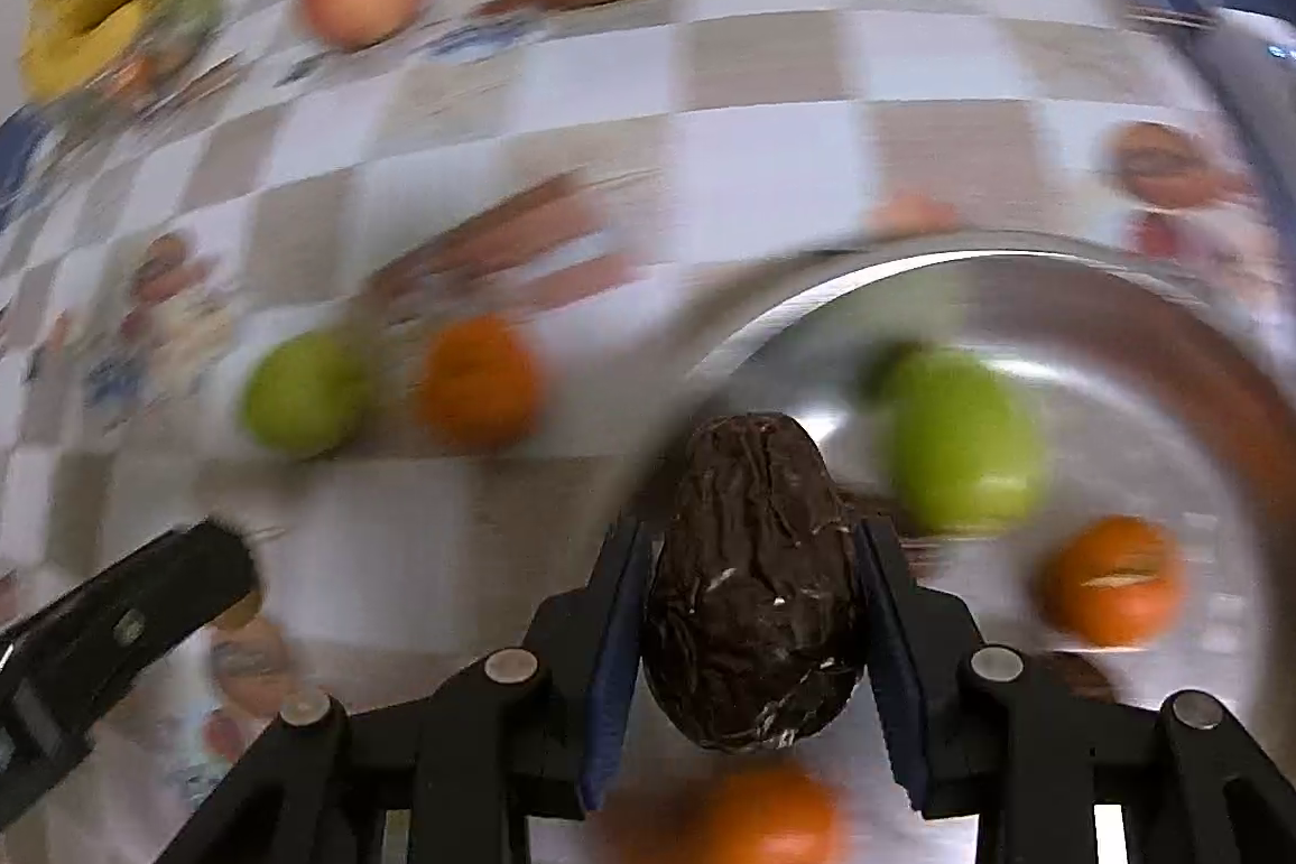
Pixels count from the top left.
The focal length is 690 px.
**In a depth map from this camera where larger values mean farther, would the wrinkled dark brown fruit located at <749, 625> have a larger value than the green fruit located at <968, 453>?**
No.

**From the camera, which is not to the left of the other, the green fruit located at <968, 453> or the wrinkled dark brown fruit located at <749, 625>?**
The green fruit.

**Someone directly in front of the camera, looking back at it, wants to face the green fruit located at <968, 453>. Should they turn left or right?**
Left.

